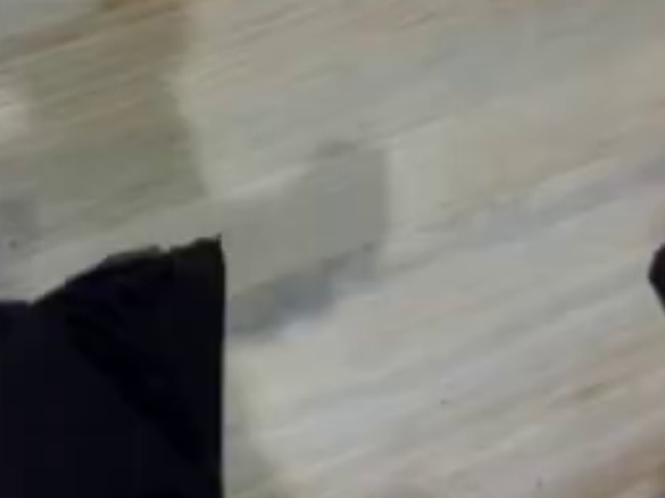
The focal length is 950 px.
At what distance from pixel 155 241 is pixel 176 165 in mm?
35

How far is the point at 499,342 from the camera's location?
0.486 metres

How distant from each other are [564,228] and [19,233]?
265 mm

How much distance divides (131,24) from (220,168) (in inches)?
2.92

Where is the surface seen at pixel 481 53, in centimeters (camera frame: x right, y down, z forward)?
(7.0, -9.3, 45.8)

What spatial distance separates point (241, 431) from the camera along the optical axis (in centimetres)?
44.5

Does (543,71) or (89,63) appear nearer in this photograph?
(89,63)

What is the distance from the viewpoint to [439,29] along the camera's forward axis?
1.473ft

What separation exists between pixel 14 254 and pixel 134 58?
0.099 meters

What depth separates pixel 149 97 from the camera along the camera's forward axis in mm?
406

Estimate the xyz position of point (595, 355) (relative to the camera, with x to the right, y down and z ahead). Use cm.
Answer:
(13.2, 5.4, 50.6)

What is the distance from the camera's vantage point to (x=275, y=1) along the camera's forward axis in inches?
16.50

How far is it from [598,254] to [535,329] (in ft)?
0.164

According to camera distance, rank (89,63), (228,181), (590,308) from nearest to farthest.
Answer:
(89,63) → (228,181) → (590,308)

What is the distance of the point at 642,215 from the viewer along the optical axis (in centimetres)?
50.3

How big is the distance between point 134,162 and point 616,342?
265 millimetres

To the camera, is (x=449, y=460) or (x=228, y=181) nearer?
(x=228, y=181)

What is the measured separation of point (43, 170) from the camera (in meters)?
0.395

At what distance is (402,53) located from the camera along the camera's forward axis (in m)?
0.444

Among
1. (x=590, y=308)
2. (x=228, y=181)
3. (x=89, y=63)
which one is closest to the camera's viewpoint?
(x=89, y=63)

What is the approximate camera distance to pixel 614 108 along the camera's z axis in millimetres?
488

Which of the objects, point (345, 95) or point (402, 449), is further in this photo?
point (402, 449)

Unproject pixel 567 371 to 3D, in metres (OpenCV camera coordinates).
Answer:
(0.117, 0.061, 0.502)
